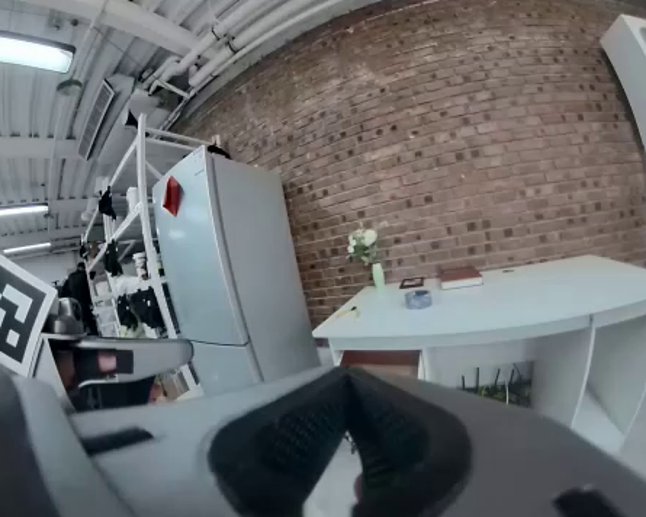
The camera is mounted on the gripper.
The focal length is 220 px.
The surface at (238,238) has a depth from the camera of 928 millimetres.
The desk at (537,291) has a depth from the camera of 502 millimetres.
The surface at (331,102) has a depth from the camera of 1123 millimetres.
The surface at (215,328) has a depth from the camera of 901 millimetres.
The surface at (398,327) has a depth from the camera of 579 millimetres.
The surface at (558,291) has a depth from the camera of 446 millimetres.
